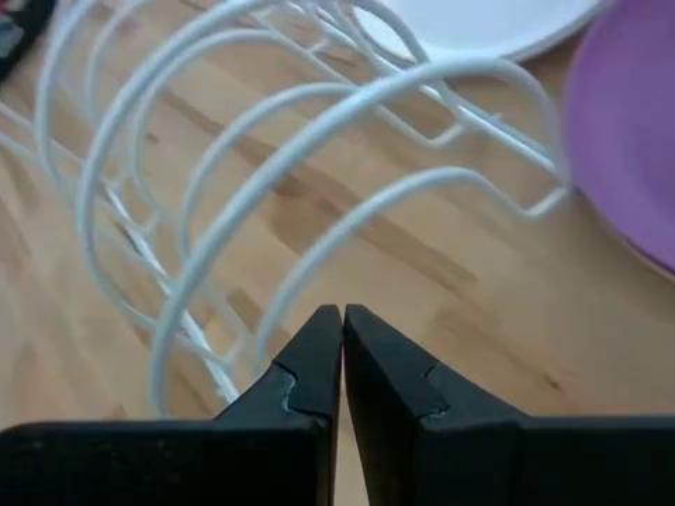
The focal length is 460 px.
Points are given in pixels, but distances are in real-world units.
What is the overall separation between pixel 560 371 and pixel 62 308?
0.399 metres

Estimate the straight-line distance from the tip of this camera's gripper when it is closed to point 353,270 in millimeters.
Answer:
185

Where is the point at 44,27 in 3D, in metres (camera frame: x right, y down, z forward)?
(-0.417, -0.321, 0.614)

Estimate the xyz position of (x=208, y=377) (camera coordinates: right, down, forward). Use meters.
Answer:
(-0.090, 0.087, 0.313)

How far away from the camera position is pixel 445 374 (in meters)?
0.073

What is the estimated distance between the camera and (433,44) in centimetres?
31.7

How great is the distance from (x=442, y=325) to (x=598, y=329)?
0.248ft

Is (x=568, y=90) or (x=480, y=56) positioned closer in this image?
(x=568, y=90)

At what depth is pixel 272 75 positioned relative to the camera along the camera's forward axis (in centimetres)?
39.0

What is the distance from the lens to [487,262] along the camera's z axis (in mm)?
262

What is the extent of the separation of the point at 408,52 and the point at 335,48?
0.247ft

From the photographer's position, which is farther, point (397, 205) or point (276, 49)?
point (276, 49)

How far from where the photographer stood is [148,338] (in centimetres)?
34.8

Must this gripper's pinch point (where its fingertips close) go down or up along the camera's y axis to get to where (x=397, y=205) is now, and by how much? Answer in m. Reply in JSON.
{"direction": "up", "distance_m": 0.048}

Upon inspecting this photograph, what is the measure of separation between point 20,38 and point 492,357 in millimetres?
728

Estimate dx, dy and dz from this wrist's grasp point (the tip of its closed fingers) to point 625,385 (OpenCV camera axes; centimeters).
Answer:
(12.9, 4.4, 10.8)

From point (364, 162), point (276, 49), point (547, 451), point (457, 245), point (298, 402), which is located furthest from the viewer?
point (276, 49)

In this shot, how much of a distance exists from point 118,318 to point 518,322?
0.304 meters

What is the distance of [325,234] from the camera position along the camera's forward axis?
0.312 meters

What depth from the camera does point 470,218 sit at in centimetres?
27.4

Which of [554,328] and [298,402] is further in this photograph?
[554,328]

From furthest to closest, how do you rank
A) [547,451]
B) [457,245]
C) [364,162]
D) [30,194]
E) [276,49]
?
[30,194] > [276,49] > [364,162] > [457,245] > [547,451]

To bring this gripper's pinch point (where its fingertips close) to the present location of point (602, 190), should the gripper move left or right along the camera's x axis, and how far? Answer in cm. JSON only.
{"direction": "right", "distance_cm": 11.9}

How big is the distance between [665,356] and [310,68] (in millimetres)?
308

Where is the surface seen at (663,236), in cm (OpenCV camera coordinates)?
(13.8, -0.7, 20.0)

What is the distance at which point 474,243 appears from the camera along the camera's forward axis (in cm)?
26.9

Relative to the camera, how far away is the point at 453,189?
285 millimetres
